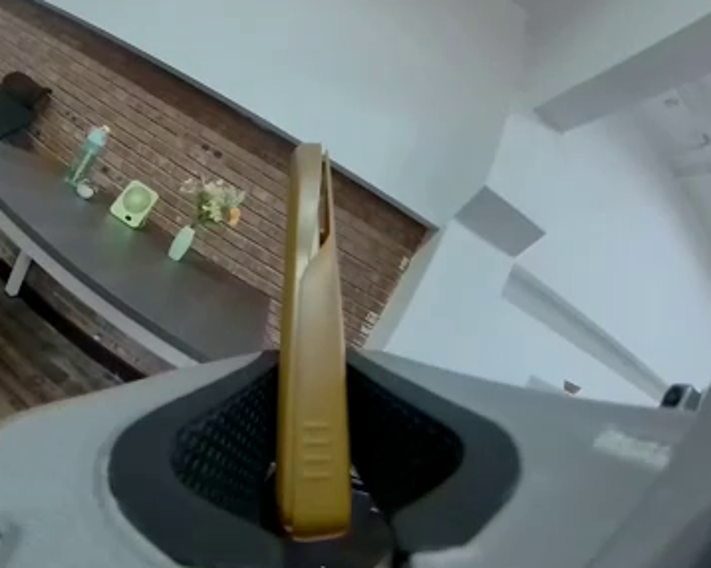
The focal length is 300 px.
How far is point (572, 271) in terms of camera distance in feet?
5.241

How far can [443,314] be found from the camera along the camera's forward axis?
1385 mm

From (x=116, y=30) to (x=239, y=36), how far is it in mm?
670

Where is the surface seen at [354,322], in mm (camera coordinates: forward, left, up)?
(1494, 4, -189)

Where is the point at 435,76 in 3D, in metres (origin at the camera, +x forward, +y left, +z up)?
(1.274, -0.445, 1.026)

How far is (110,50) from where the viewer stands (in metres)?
0.953

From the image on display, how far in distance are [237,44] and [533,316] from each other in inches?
85.66

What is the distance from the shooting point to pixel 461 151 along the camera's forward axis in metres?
1.359

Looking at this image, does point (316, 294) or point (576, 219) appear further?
point (576, 219)

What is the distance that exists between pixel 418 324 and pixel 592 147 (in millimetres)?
1563

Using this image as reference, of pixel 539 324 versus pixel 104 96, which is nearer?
pixel 104 96

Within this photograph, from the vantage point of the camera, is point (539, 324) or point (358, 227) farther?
point (539, 324)

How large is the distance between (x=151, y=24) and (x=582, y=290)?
2783mm

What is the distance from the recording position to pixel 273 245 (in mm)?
1346

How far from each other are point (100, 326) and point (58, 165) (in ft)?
2.589

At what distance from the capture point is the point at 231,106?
113.5 cm

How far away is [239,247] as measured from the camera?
1.310 m

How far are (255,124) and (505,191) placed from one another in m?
1.198

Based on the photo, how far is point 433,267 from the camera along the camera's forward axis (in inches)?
52.88

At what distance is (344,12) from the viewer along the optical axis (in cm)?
110.8

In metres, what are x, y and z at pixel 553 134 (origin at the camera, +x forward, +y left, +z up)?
(1.263, -1.024, 0.689)
